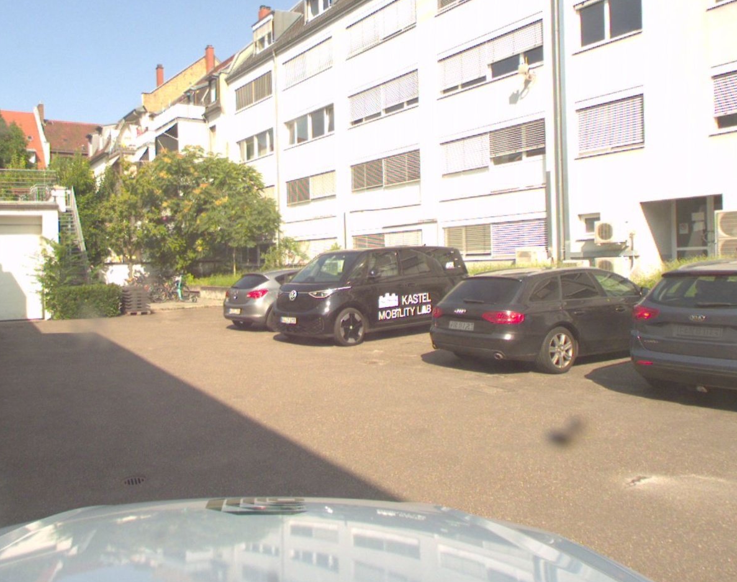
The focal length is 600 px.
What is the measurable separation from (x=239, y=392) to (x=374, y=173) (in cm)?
2189

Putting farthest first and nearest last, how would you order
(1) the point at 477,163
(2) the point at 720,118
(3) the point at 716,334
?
(1) the point at 477,163 → (2) the point at 720,118 → (3) the point at 716,334

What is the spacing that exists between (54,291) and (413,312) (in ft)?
41.1

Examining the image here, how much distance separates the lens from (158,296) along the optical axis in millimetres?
23818

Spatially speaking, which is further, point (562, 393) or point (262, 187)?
point (262, 187)

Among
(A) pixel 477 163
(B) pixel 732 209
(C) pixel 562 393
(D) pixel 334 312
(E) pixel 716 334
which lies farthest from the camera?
(A) pixel 477 163

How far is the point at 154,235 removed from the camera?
26.9 m

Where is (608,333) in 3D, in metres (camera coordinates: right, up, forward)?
(3.24, -0.58, 9.43)

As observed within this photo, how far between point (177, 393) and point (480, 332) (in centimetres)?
420

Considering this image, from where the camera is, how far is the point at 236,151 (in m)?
34.9

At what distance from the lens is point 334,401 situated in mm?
6976

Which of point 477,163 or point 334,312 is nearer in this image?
point 334,312

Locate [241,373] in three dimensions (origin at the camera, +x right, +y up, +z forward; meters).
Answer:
(-1.87, -1.19, 8.53)

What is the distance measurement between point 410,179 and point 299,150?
5.64 m

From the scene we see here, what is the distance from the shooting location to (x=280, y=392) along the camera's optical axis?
24.2 feet

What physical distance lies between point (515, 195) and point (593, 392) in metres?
14.1

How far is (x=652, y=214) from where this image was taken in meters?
18.3

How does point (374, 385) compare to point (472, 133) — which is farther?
point (472, 133)

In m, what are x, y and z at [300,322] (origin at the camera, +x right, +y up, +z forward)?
(-1.40, -0.61, 11.68)

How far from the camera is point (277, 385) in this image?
783 centimetres

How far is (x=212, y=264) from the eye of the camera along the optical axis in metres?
34.2

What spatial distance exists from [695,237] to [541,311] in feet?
44.1

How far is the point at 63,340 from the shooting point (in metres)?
12.2
